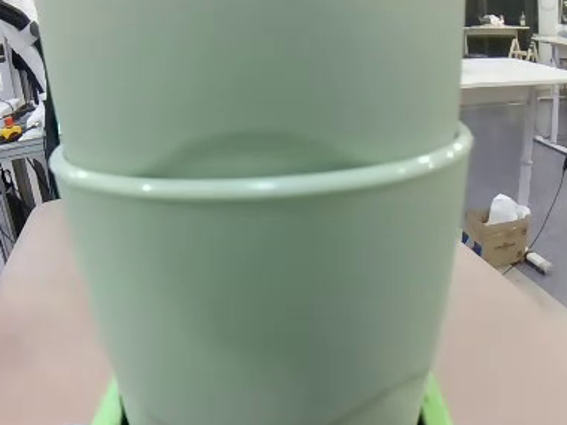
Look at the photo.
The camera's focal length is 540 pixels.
1. What's the camera depth reading for the spot at pixel (349, 109)?
2.5 inches
2. Please determine how far apart the spot at pixel (485, 223) and the spot at pixel (319, 205) are.
96.6 inches
3. I need to know which of the spot at pixel (45, 320) and the spot at pixel (135, 310) is farther from the camera.
The spot at pixel (45, 320)
4. Find the real distance, not the image one, between the spot at pixel (349, 109) and the spot at pixel (60, 6).
1.6 inches
5. Would you say the spot at pixel (485, 223) is behind the spot at pixel (319, 205), depth-wise, from the camera's view? Return a boolean.
True
